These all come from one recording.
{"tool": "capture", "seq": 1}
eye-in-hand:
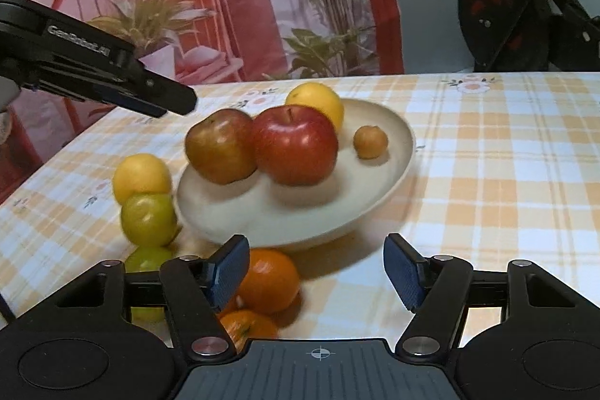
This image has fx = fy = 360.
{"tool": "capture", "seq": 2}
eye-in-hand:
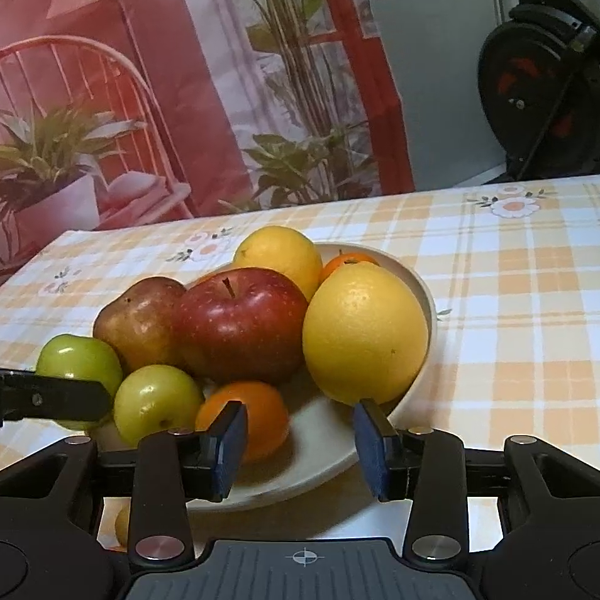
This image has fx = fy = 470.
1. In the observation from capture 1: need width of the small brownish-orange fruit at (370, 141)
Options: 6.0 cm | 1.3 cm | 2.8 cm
2.8 cm
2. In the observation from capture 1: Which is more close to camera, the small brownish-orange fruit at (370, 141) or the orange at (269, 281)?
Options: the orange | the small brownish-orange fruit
the orange
